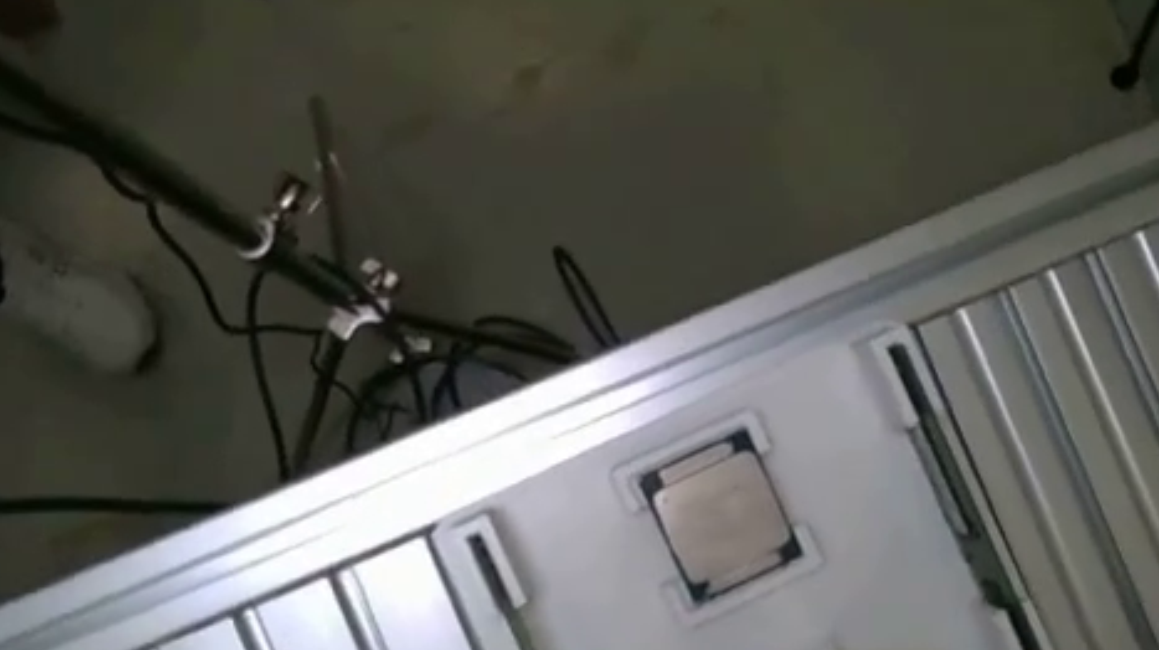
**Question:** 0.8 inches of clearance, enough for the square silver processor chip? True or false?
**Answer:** False.

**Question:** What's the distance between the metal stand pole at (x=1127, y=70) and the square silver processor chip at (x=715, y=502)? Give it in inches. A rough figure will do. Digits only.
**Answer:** 48

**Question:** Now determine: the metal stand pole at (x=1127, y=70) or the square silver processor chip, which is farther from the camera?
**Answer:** metal stand pole

